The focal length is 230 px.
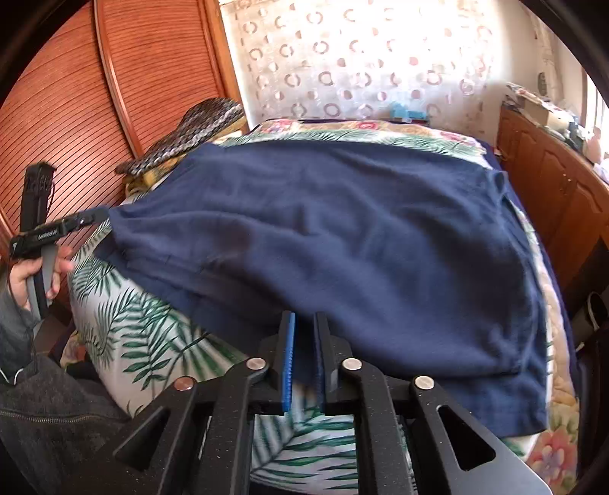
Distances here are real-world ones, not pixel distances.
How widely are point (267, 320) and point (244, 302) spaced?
22 millimetres

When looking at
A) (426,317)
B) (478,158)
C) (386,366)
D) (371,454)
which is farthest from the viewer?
(478,158)

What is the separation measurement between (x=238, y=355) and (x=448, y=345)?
13.8 cm

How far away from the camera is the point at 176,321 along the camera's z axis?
17.4 centimetres

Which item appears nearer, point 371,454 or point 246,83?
point 371,454

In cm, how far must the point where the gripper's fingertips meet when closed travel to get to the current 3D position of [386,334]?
4.9

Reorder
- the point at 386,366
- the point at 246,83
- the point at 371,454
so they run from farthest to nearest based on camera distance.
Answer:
the point at 246,83, the point at 386,366, the point at 371,454

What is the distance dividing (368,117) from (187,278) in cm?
213.5

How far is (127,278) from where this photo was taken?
0.207m

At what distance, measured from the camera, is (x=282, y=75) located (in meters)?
1.690

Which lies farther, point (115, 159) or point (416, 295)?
point (115, 159)

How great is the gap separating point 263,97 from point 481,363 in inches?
99.17

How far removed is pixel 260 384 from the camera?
69mm

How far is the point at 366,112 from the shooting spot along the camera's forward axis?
1735mm

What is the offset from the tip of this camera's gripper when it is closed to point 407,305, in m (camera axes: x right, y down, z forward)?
(0.069, -0.006, 0.020)

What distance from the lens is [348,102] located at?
1724mm

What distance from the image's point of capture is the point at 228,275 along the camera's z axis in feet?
0.581

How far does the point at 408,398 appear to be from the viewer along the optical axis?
0.061m

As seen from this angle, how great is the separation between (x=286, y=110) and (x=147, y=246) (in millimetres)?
2263

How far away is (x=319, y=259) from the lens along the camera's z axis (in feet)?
0.544

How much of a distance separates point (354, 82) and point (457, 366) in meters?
2.163

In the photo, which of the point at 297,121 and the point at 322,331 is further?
the point at 297,121

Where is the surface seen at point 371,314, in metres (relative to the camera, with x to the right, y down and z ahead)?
(0.042, 0.034, 0.143)

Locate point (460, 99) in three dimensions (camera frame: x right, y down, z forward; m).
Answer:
(1.256, -1.294, 1.260)

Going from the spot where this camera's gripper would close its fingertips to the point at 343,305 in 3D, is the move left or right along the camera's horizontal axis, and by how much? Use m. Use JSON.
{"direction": "right", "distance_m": 0.023}

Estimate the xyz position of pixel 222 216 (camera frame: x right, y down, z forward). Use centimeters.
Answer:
(-8.1, -4.4, 22.2)

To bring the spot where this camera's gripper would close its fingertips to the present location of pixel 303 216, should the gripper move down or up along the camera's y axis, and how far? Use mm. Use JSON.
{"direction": "up", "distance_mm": 74}
